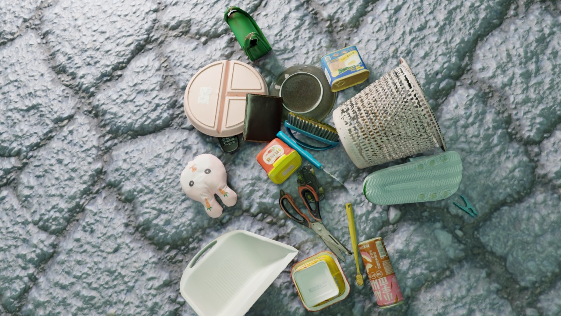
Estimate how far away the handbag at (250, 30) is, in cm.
105.8
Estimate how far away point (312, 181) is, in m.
0.961
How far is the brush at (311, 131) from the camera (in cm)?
99.6
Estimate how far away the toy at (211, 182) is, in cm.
101.7
